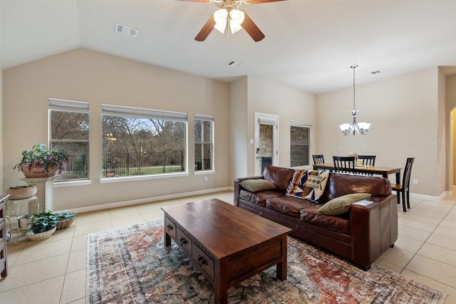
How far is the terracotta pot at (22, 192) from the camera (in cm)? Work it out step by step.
Endpoints: (7, 193), (36, 189)
True size ≈ 39.0 cm
Size in the image = sqrt((36 - 7)^2 + (193 - 189)^2) = 29 px
Focal length ≈ 200 px
Distance from the camera = focal length * true size / size in the image = 200 * 39.0 / 29 = 269.0 cm
